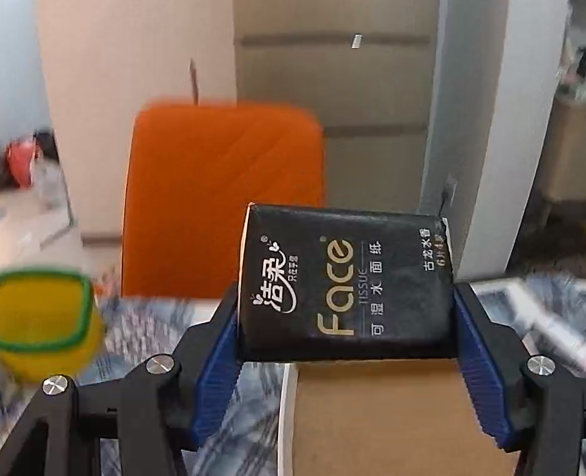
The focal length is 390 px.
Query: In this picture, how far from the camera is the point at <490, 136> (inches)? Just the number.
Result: 42.8
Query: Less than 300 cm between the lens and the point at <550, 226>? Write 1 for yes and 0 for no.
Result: 1
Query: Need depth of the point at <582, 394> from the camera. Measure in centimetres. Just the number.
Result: 5.6
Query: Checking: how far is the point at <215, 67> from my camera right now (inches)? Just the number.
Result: 53.3
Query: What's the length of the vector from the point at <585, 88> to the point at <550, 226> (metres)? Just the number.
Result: 1.024
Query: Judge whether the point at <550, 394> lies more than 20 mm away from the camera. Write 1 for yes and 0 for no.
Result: 1
